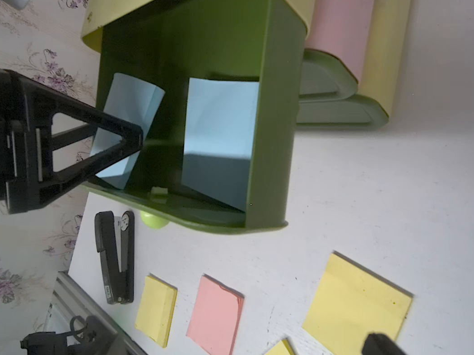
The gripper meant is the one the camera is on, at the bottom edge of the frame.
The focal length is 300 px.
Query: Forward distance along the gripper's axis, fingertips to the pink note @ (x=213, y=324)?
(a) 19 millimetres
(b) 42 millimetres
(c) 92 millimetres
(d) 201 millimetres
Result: (d)
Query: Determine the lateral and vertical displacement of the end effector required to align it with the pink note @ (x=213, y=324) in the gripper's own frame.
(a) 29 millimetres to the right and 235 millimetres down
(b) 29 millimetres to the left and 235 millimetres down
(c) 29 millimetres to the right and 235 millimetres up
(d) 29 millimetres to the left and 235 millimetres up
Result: (b)
